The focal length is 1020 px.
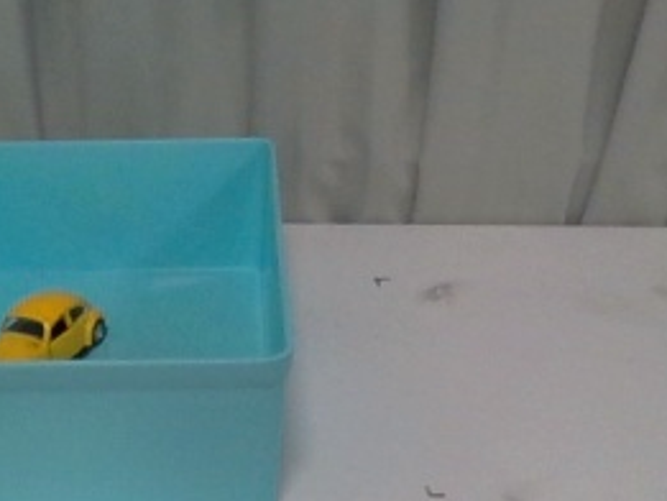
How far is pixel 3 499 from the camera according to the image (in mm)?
473

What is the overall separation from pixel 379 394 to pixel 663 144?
308mm

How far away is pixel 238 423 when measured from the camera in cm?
46.4

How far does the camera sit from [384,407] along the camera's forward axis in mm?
604

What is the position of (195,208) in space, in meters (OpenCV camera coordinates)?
(-0.100, -0.030, 0.742)

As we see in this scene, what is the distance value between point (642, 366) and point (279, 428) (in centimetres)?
30.5

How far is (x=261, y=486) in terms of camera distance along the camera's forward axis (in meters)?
0.481

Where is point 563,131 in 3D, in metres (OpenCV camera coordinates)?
(0.164, -0.084, 0.756)

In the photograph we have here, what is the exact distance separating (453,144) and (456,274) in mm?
102

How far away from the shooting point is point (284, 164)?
765 mm

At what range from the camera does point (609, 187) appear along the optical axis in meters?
0.782

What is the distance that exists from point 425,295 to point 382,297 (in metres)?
0.033

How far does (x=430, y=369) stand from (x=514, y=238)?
0.216m

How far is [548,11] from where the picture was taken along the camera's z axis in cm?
72.6

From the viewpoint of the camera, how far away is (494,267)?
80.4 centimetres

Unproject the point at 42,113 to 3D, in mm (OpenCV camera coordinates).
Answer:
(-212, -98, 743)

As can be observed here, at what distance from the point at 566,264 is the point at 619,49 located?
0.162 m

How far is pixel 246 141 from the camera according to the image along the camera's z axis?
719mm
